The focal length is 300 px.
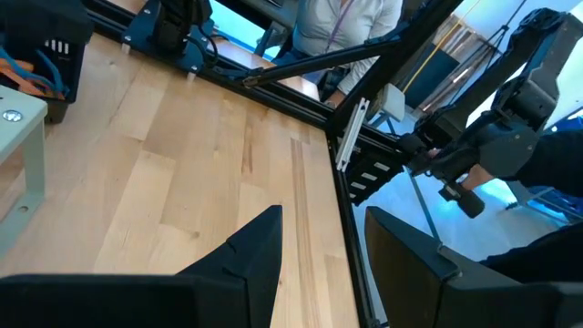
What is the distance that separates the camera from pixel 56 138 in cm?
33.4

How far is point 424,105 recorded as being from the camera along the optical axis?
3431 millimetres

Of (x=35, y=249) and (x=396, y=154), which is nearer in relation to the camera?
(x=35, y=249)

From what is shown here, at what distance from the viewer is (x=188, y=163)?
0.41m

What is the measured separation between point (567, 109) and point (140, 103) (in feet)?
11.72

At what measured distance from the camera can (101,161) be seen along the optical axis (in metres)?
0.35

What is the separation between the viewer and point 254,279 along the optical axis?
6.3 cm

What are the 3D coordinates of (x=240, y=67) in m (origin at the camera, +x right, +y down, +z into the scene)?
(-0.108, -0.197, 0.584)

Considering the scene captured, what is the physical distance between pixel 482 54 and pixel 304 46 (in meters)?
2.80

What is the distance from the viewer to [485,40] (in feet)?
9.67

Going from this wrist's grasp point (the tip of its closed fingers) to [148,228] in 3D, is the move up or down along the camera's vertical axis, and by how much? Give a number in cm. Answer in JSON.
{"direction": "down", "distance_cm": 5.0}

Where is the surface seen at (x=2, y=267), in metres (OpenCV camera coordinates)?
(-0.246, 0.085, 0.246)

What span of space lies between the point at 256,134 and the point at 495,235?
2990 mm

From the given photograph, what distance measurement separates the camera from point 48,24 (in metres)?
0.24

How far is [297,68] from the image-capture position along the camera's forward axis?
532mm

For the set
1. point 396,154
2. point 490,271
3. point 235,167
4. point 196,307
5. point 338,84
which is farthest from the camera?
point 338,84

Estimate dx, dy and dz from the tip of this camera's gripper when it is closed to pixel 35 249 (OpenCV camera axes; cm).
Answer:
(-24.6, 5.6, 15.5)

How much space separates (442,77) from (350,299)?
11.188 feet

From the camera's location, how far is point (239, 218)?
0.40 metres

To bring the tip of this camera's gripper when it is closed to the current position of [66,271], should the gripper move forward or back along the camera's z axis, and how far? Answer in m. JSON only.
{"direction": "forward", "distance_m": 0.158}

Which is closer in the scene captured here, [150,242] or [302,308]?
[150,242]

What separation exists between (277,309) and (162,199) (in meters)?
0.19

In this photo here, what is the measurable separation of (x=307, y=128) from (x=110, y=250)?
1.394 ft

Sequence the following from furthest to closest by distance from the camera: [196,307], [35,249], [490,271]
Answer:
1. [35,249]
2. [490,271]
3. [196,307]

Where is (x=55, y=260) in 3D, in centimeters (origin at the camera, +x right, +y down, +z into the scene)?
(-21.9, 8.6, 26.7)

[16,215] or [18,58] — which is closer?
[16,215]

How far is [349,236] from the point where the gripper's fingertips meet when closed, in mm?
399
